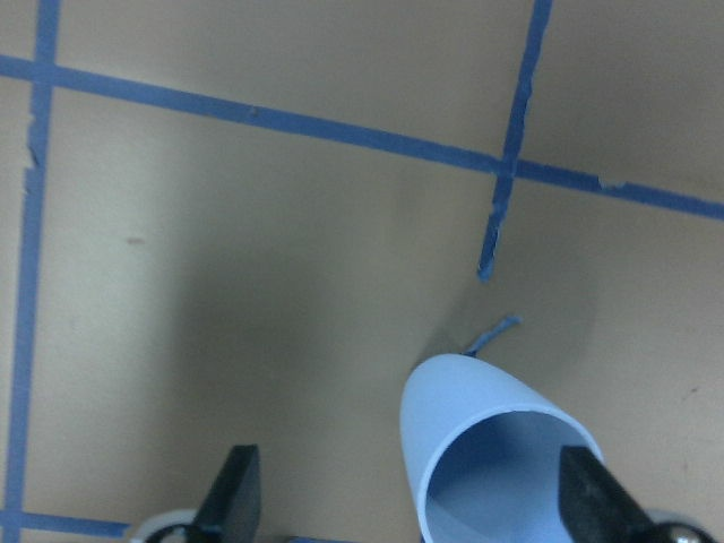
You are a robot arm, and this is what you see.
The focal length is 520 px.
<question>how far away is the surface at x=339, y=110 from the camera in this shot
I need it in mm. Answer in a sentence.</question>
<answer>Along the camera's viewing axis, the surface at x=339, y=110 is 298 millimetres out.</answer>
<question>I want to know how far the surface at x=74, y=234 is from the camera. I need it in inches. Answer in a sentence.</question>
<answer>The surface at x=74, y=234 is at a depth of 11.5 inches.</answer>
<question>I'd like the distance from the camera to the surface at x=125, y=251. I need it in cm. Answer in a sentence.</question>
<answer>The surface at x=125, y=251 has a depth from the camera of 29.6 centimetres.</answer>
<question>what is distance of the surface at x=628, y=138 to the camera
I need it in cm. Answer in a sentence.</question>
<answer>In this image, the depth of the surface at x=628, y=138 is roughly 32.2 centimetres.</answer>
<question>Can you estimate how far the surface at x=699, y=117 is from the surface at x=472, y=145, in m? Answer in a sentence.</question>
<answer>Between the surface at x=472, y=145 and the surface at x=699, y=117, the distance is 0.148 metres.</answer>
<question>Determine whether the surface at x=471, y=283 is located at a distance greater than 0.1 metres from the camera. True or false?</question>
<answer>true</answer>
